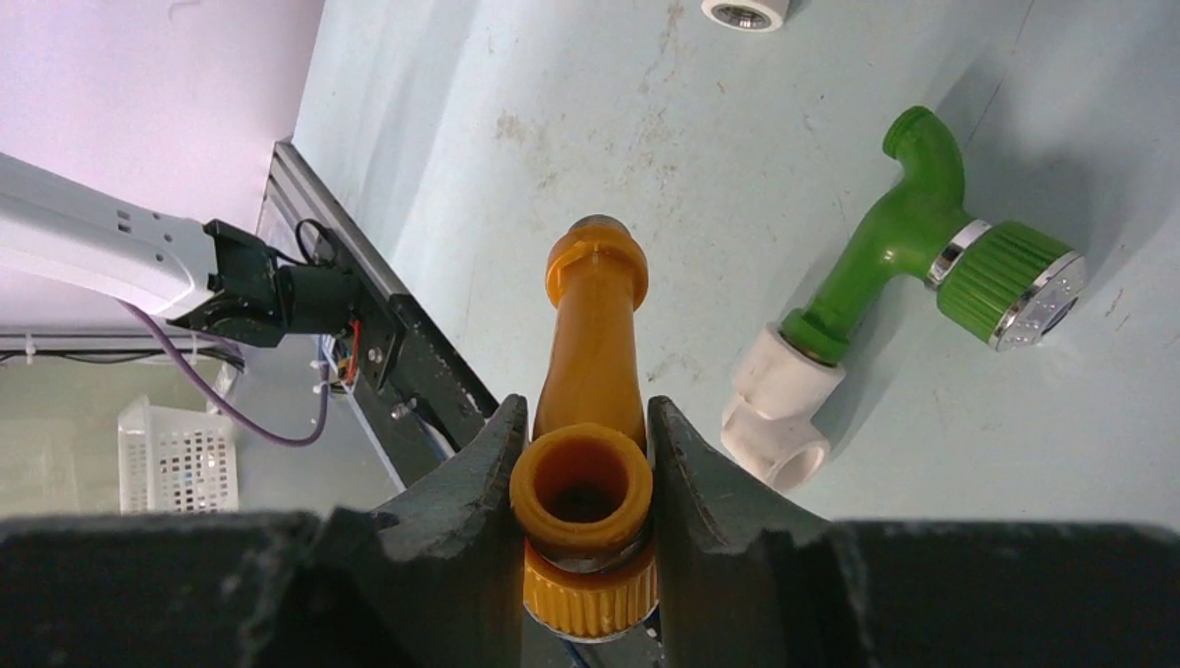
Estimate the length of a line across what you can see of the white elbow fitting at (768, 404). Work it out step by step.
True size ≈ 4.3 cm
Edges: (733, 382), (826, 440)
Size in the image = √((826 − 733)² + (440 − 382)²) = 110 px
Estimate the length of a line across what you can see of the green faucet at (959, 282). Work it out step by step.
True size ≈ 7.0 cm
Edges: (857, 227), (1046, 330)
Size in the image = √((1046 − 857)² + (330 − 227)²) = 215 px
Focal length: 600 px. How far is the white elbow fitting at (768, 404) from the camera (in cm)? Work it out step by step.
Depth = focal length × true size ÷ size in the image = 600 × 4.3 ÷ 110 = 23.5 cm
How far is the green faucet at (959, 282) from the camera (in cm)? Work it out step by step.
Depth = focal length × true size ÷ size in the image = 600 × 7.0 ÷ 215 = 19.5 cm
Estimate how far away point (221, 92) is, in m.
0.677
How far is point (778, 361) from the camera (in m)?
0.235
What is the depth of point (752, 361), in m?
0.245
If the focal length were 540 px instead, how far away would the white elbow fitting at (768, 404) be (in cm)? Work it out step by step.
Depth = focal length × true size ÷ size in the image = 540 × 4.3 ÷ 110 = 21.1 cm
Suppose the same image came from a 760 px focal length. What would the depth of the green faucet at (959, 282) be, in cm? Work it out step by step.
Depth = focal length × true size ÷ size in the image = 760 × 7.0 ÷ 215 = 24.7 cm
